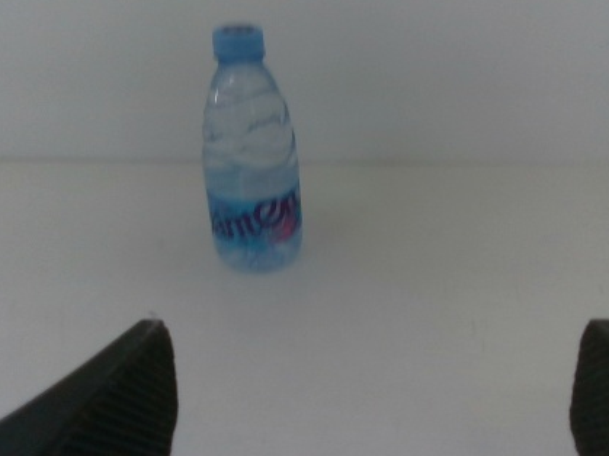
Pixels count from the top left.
The real-world width of the bottle @ <247, 156> is close to 6.1 cm.
The span of the bottle @ <247, 156> along its longest direction is 17.0 cm.
